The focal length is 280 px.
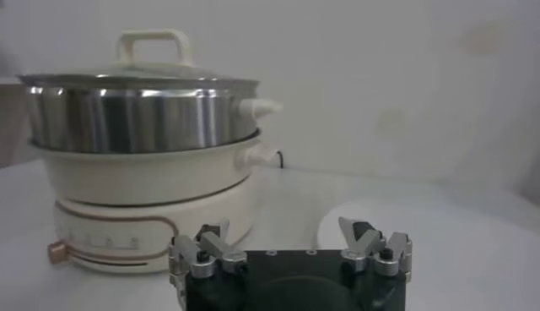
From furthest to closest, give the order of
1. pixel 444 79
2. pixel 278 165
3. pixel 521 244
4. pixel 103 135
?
pixel 278 165, pixel 444 79, pixel 521 244, pixel 103 135

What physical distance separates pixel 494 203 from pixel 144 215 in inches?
24.69

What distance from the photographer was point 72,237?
32.1 centimetres

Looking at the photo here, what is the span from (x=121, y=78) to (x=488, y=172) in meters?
0.746

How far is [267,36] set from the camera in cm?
66.3

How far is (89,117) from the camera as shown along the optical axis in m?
0.273

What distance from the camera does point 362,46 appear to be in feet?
2.037

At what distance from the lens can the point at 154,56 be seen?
29.26 inches

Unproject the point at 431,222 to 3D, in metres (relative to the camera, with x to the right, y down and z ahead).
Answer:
(0.259, 0.104, 0.454)

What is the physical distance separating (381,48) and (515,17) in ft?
0.823

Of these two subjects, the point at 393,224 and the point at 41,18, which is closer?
the point at 393,224

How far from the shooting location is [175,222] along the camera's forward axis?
0.315 metres

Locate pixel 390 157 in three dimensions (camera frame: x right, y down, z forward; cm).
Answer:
(28.1, -0.3, 67.0)

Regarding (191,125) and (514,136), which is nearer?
(191,125)

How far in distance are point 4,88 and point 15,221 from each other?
27.62 inches

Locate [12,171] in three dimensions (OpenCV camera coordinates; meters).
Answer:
(-0.638, 0.032, 0.679)

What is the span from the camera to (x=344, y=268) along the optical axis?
5.87 inches

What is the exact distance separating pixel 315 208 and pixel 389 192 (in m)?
0.185

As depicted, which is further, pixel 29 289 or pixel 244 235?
pixel 244 235

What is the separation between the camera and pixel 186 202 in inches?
12.62

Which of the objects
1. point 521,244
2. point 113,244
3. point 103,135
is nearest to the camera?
point 103,135

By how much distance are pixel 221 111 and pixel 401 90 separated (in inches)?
18.60

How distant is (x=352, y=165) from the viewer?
2.276 feet
